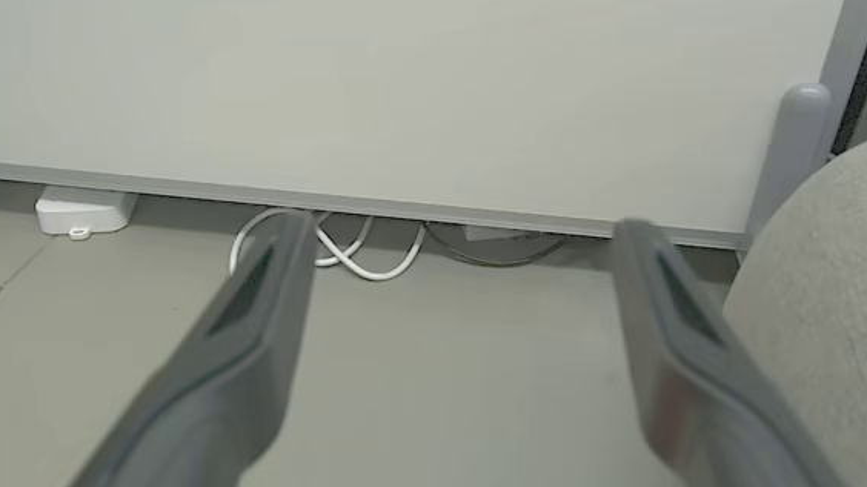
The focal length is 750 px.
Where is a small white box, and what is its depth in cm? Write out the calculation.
Location: (77, 211)
Opposite edges: (35, 209), (128, 218)
Size in pixels = √((128 - 35)² + (218 - 209)²) = 93 px
Physical size ≈ 10.0 cm
Distance = focal length · physical size / size in pixels = 750 · 10.0 / 93 = 80.6 cm
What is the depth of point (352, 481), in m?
0.58
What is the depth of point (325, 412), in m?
0.64
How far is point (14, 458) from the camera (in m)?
0.59
